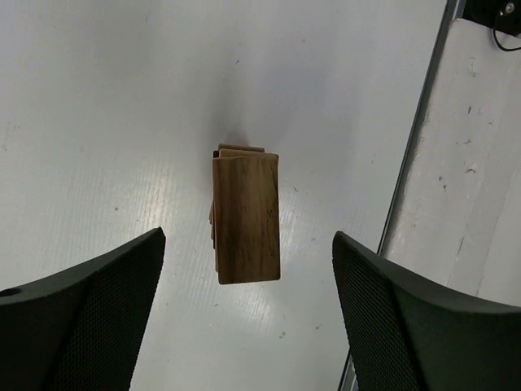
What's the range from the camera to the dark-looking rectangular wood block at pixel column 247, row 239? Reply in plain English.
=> Estimated at 162 mm.
